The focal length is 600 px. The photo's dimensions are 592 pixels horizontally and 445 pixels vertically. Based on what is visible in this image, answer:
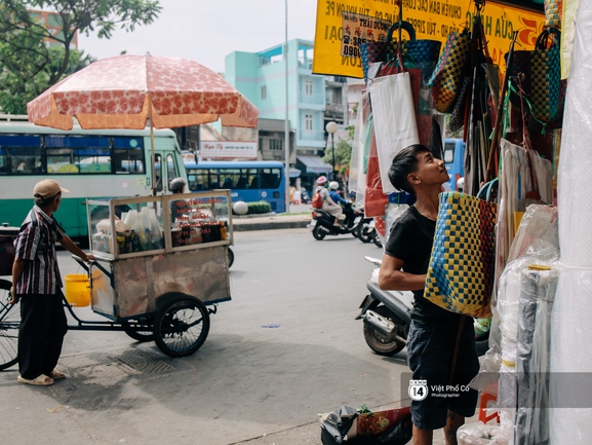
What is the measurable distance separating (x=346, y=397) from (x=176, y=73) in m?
3.15

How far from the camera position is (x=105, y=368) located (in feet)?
16.2

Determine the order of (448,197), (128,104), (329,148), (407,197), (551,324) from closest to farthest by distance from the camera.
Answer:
(551,324), (448,197), (407,197), (128,104), (329,148)

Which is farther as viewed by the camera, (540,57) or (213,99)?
(213,99)

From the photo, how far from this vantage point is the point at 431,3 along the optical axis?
4.31 meters

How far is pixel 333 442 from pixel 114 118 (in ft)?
17.1

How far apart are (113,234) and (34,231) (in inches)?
25.0

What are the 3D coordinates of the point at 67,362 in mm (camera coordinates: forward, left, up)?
(5088, 1962, -1196)

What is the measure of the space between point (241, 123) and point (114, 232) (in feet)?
6.87

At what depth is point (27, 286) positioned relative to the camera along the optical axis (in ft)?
14.3

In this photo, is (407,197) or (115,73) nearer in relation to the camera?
(407,197)

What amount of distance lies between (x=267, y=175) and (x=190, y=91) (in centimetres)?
2116

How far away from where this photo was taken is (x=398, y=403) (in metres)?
4.12

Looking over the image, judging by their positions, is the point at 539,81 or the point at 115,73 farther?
the point at 115,73

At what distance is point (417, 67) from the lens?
3.43 m

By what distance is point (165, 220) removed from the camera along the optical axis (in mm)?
5124

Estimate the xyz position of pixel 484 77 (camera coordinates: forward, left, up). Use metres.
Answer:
(3.00, -0.94, 0.72)

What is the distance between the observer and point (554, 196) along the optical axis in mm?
2666

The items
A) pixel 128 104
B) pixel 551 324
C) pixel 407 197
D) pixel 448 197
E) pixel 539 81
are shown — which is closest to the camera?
pixel 551 324

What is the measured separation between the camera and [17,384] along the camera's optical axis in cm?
450

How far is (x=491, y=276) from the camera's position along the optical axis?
91.7 inches

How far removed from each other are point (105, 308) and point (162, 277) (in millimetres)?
541

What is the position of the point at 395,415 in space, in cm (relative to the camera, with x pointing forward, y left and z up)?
(304, -50, -98)
